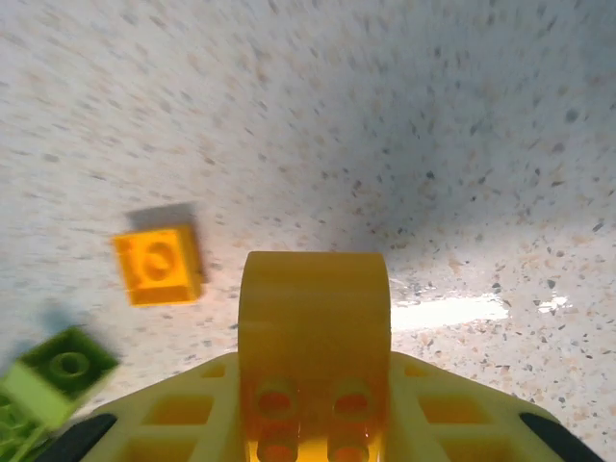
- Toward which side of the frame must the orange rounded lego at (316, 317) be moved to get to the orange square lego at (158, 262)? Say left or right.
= left
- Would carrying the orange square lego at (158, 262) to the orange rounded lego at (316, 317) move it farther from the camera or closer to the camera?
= closer
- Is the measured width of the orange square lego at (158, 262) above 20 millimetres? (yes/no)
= yes
